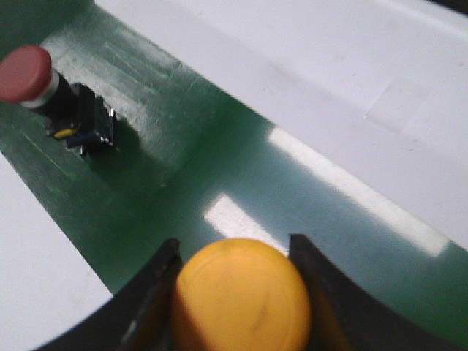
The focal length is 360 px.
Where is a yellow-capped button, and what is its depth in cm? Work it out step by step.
Pixel: (241, 297)
Edges: (173, 294), (307, 294)
Size in the image = 307 - 173 = 134 px
Actual size ≈ 3.4 cm
Depth = focal length * actual size / size in the image = 360 * 3.4 / 134 = 9.1 cm
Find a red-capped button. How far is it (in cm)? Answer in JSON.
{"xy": [26, 67], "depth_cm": 20.3}
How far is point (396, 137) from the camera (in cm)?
27.7
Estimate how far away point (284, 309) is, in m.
0.086
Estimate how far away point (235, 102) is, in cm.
24.4
